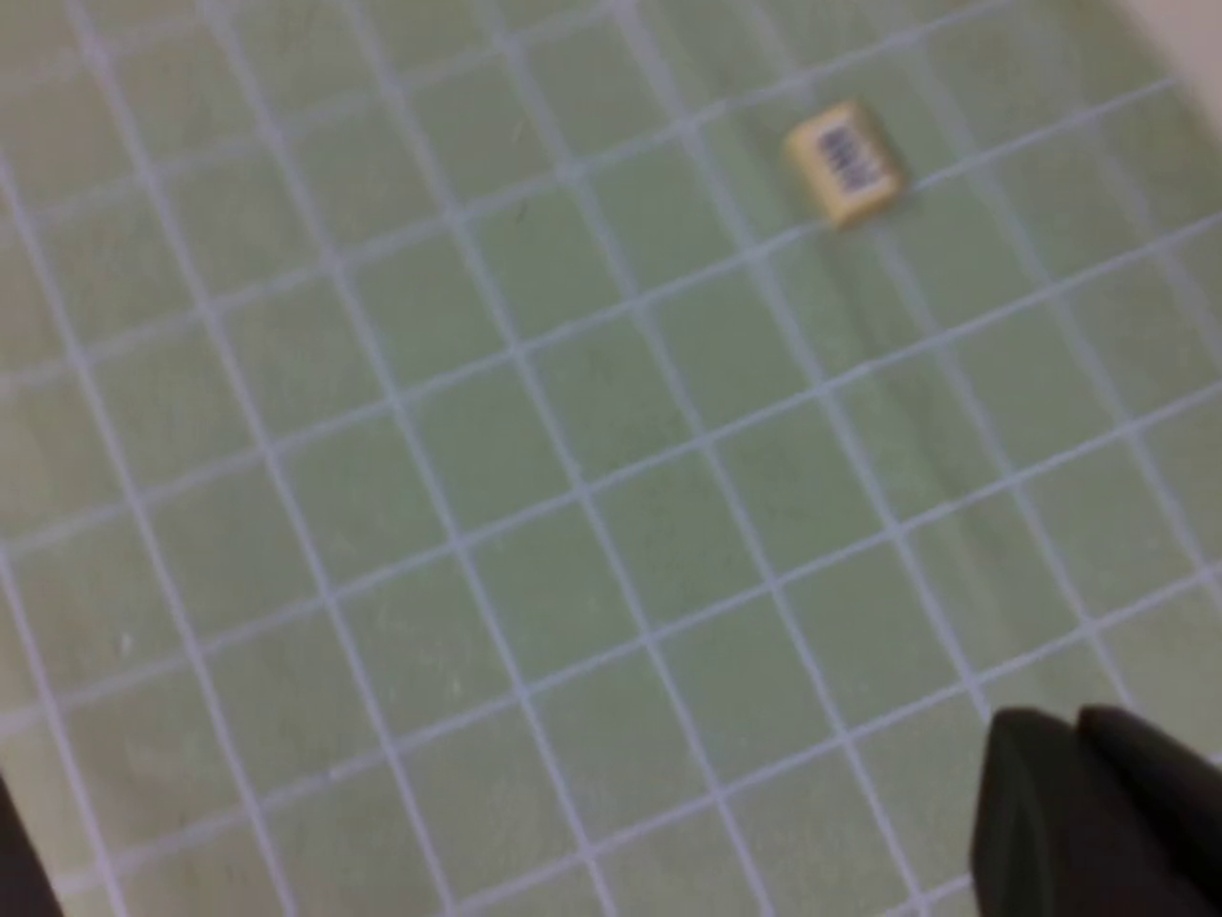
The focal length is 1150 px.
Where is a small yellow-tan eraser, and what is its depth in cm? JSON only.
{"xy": [842, 165], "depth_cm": 37.4}
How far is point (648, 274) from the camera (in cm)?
36.3
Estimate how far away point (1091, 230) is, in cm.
37.6
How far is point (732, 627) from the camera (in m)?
0.345
